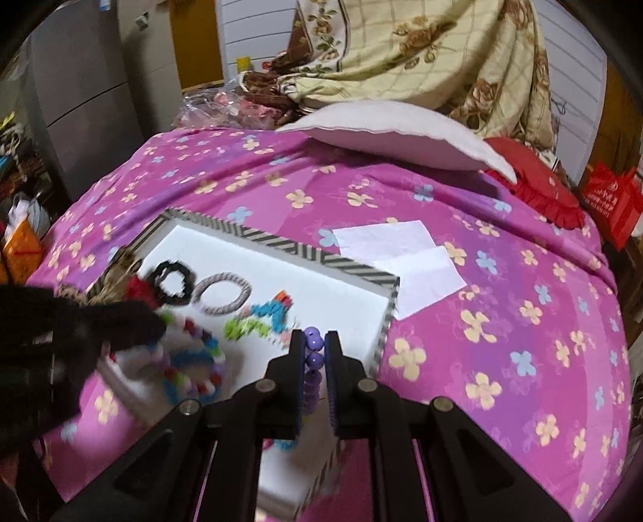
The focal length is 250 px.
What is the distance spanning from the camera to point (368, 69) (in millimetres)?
583

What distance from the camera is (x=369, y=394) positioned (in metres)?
0.07

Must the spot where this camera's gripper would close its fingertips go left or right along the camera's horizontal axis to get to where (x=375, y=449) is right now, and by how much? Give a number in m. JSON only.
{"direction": "right", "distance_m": 0.017}

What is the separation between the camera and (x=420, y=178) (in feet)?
1.16

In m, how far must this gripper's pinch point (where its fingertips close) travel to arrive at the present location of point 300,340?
0.02

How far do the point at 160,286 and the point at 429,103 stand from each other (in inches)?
31.78

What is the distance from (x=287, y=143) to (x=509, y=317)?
20.29 inches

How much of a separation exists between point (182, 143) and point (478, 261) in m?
0.80

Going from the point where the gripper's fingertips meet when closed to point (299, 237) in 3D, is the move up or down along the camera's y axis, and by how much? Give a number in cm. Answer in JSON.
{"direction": "up", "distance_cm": 8.4}

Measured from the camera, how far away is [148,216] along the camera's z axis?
363 millimetres

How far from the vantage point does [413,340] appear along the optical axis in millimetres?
220

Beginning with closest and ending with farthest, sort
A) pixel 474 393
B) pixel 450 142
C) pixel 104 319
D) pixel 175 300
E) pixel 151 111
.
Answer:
pixel 104 319 → pixel 474 393 → pixel 175 300 → pixel 450 142 → pixel 151 111

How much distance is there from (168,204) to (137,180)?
0.24 m

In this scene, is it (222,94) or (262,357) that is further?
(222,94)

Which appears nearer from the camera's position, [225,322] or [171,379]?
[171,379]

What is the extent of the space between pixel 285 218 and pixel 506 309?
12.76 inches

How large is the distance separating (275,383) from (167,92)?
69.52 inches

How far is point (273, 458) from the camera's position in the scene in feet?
0.51

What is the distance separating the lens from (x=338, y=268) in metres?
0.25

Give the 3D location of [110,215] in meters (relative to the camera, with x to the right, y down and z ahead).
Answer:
(-0.436, -0.129, 0.393)

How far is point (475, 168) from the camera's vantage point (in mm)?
339

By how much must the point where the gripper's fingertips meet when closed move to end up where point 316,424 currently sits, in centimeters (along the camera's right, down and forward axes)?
(0.4, 8.5, 4.5)

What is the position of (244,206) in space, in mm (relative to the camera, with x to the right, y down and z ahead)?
(-103, -106, 363)

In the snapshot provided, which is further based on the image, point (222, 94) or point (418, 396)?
point (222, 94)

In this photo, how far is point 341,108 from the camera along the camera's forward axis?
37.2cm

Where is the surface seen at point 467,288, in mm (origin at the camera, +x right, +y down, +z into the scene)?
(190, 16, 255)

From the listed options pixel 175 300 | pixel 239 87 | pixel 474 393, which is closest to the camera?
pixel 474 393
